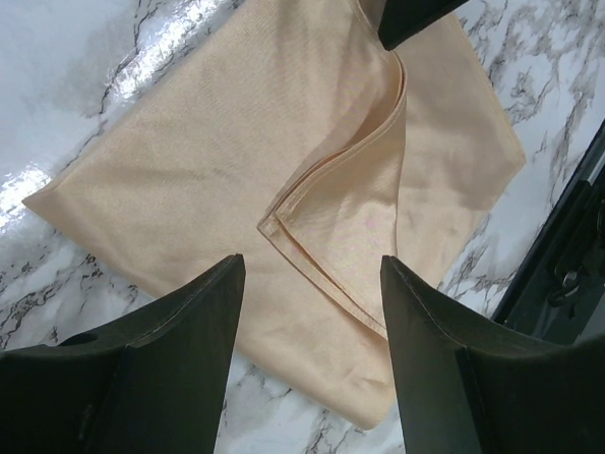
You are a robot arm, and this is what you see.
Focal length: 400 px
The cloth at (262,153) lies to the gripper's left.
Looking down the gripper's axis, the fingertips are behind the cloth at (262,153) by 9.8 centimeters.
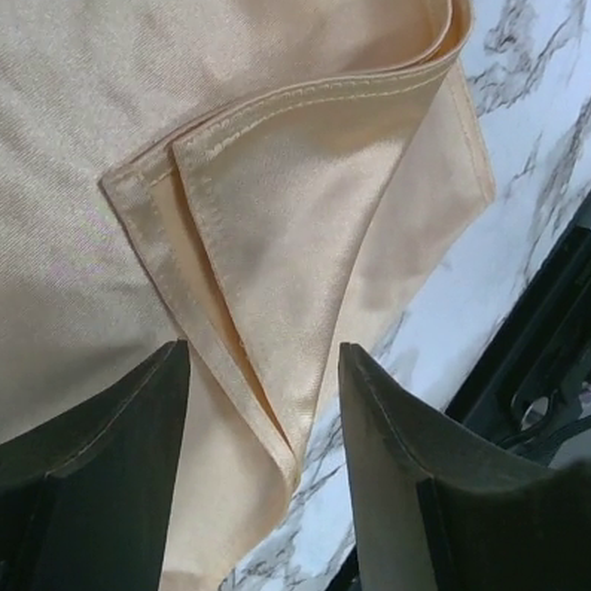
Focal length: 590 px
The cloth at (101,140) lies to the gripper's left.
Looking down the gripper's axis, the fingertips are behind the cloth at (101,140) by 3.1 centimeters.
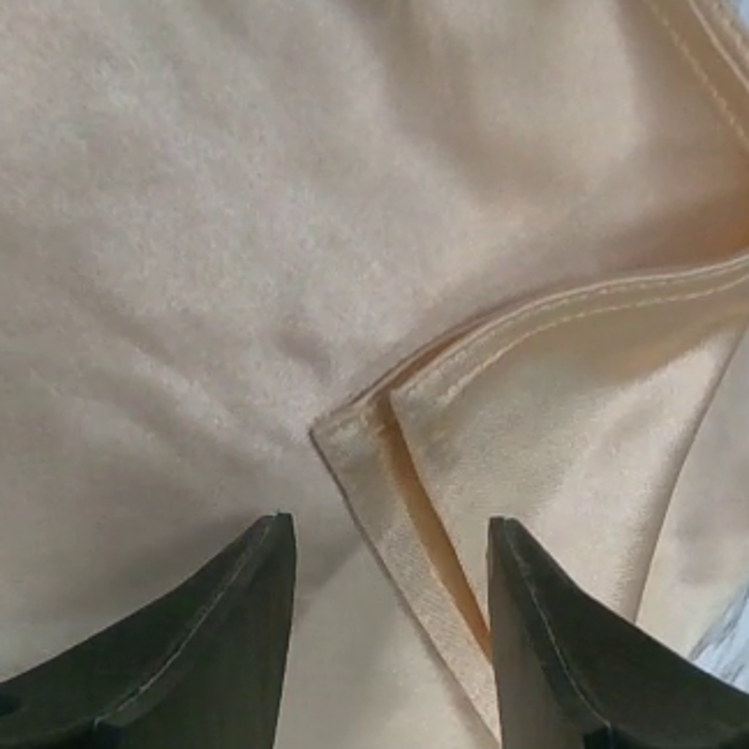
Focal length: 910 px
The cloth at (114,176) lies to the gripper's left.
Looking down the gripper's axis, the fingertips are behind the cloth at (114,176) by 3.3 centimeters.
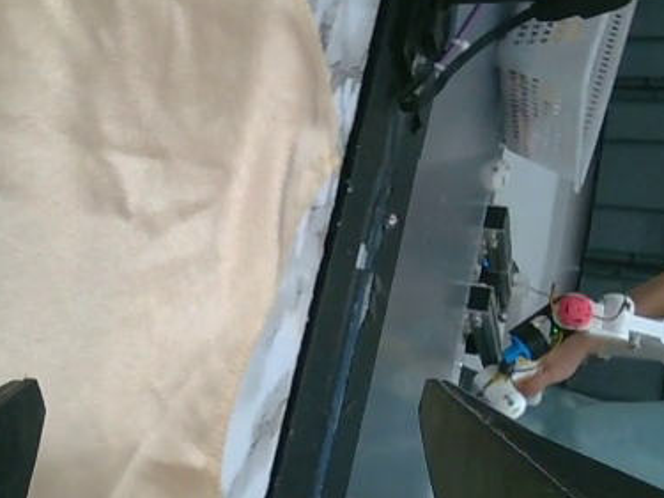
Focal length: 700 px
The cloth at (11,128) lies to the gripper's left.
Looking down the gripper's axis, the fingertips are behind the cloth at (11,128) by 4.8 centimeters.
